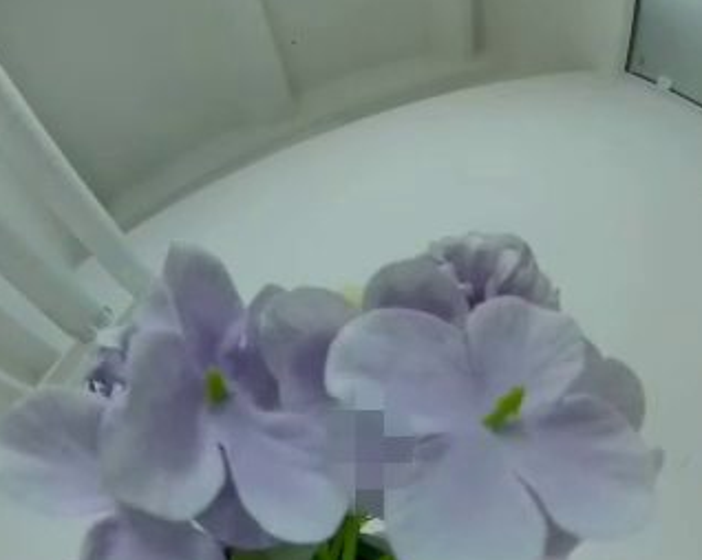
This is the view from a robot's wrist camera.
Q: Checking: how far is point (590, 254) from my camera right now? Tell me briefly.
A: Looking through the camera, point (590, 254) is about 0.74 m away.
Q: How far is point (168, 137) from me, looking through this camera? Tell me briefly.
A: The distance between the lens and point (168, 137) is 1.59 m.
Q: Quick one: depth of point (47, 252)? Tell me briefly.
A: From where the picture was taken, point (47, 252) is about 0.69 m away.
Q: how far away is point (486, 82) from the camera in this shot
Tell me briefly.
A: The distance from the camera to point (486, 82) is 2.10 m.
Q: Of point (56, 153) and point (175, 98), which is a longer way from the camera? Tell me briefly.
A: Of point (56, 153) and point (175, 98), the one sitting further away is point (175, 98).
Q: Quick sanity check: point (325, 159) more than 2 m out from the camera? Yes or no?
A: No
